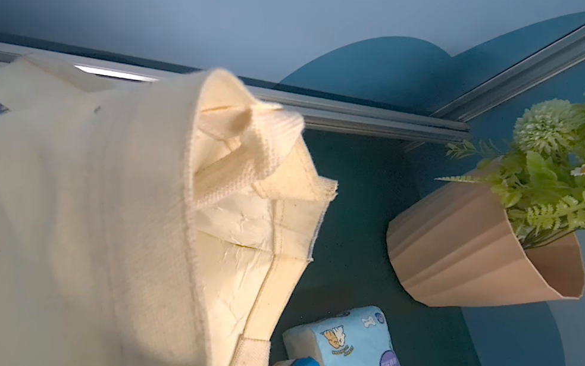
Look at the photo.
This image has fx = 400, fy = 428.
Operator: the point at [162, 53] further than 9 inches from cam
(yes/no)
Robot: yes
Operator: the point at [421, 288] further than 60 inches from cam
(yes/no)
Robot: no
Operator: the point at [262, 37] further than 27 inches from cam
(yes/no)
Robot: no
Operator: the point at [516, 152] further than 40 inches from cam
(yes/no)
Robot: no
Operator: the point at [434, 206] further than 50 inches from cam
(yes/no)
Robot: no
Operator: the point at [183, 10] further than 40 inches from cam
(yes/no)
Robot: no
